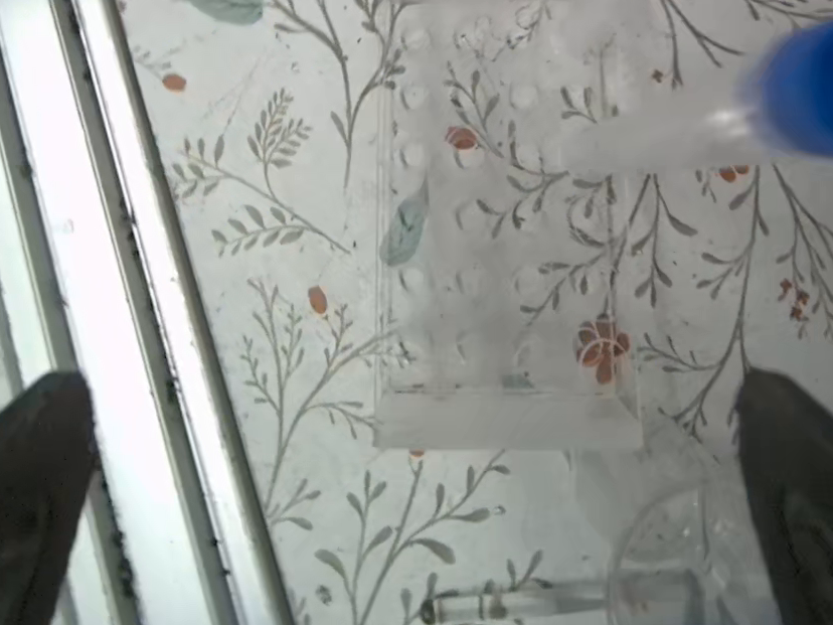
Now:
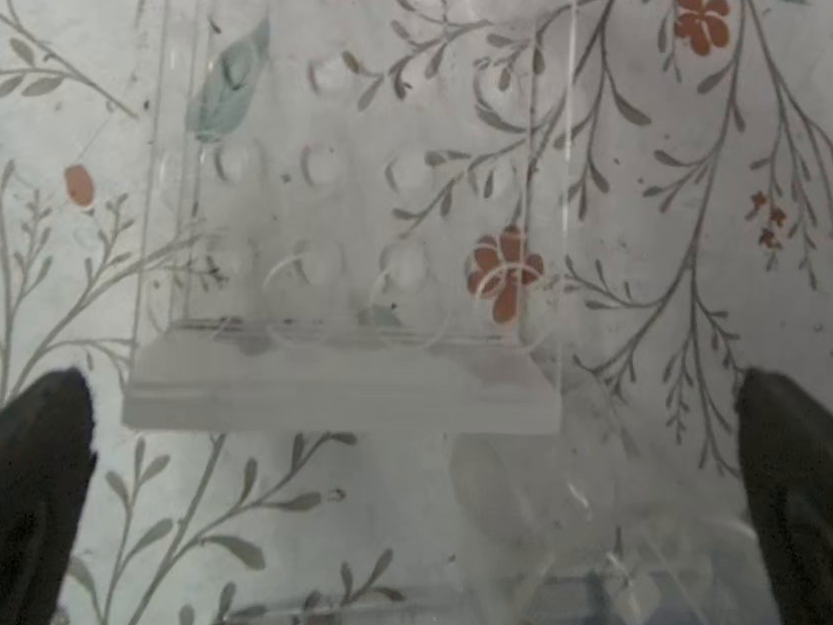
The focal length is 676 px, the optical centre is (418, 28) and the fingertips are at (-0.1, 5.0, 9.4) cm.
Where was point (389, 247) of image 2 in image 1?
[520, 333]
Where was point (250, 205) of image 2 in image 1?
[425, 308]
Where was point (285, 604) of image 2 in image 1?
[471, 589]
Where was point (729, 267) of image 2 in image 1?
[769, 336]
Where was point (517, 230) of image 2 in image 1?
[607, 316]
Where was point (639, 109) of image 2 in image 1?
[687, 224]
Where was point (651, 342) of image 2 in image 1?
[715, 395]
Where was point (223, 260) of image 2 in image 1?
[411, 346]
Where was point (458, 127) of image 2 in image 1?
[559, 246]
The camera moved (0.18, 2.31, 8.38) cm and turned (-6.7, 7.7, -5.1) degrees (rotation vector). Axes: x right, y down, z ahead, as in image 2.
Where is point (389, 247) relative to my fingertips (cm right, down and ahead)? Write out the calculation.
Match in image 1: (520, 333)
Lens distortion: small, but non-square pixels can throw off triangulation
Depth by eye ≈ 15.2 cm
Right of the camera ≈ -0.6 cm
Down from the camera ≈ 4.6 cm
Offset = (right, down, depth) - fingertips = (-0.6, 4.6, 15.2) - (-0.1, 5.0, 9.4) = (-0.5, -0.4, 5.8) cm
Between the fingers? no
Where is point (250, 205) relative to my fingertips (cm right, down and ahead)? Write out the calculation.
Match in image 1: (425, 308)
Lens distortion: small
With the camera's turn undone = (425, 308) rotated by (6.7, -7.7, 5.1) degrees = (314, 217)
Disparity in x = 314 - 250 = 64 px
Pixels from centre = 314 - 418 = -104 px
Depth = (focal length · move right - pixels from centre · move ahead) / disparity = (676 · 0.18 - (-104) · 8.38) / 64 = (121.68 - (-871.52)) / 64 = 993.2 / 64 = 15.5 cm
Right of the camera ≈ -3.9 cm
Down from the camera ≈ 3.8 cm
Offset = (right, down, depth) - fingertips = (-3.9, 3.8, 15.5) - (-0.1, 5.0, 9.4) = (-3.8, -1.2, 6.1) cm
Between the fingers? no
